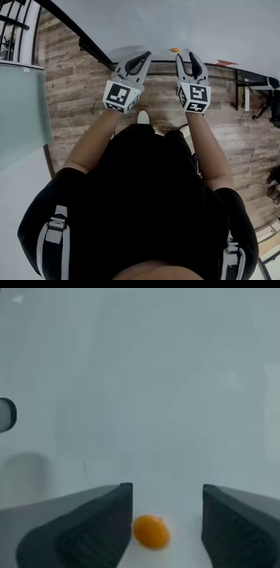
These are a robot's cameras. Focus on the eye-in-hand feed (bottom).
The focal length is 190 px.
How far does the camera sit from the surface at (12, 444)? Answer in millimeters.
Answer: Approximately 242 millimeters.
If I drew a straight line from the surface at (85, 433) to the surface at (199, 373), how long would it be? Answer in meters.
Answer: About 0.116 meters.
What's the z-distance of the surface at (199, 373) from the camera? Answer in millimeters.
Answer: Its depth is about 131 millimeters.
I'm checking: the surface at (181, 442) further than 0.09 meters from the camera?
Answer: Yes
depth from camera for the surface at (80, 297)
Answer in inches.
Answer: The surface at (80, 297) sits about 6.4 inches away.
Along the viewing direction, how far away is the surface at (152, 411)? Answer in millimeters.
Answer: That's 152 millimeters.
